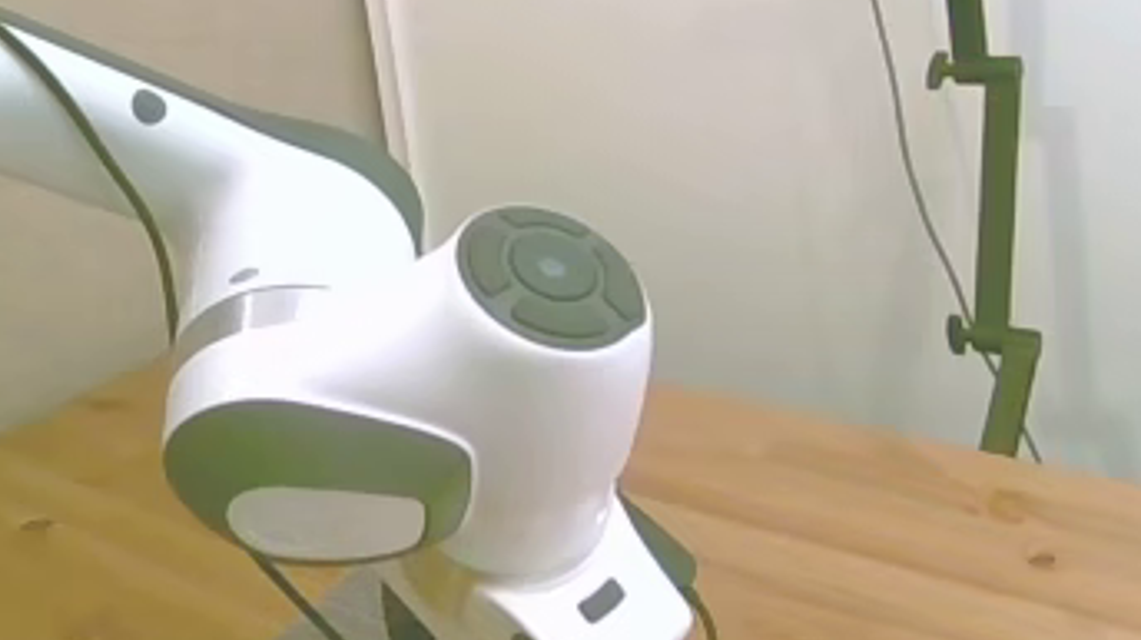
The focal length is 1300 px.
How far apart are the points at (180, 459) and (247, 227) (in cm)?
9.3
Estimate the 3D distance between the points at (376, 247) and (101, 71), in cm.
12.4
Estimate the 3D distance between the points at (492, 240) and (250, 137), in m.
0.124
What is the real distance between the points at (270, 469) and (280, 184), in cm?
12.2
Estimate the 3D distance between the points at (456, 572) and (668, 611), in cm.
8.9
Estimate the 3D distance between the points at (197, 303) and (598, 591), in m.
0.198
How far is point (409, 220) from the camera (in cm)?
54.1
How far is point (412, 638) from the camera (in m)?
0.661
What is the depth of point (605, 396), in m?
0.447
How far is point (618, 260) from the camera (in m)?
0.464
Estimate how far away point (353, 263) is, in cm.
48.9
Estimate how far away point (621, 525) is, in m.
0.541
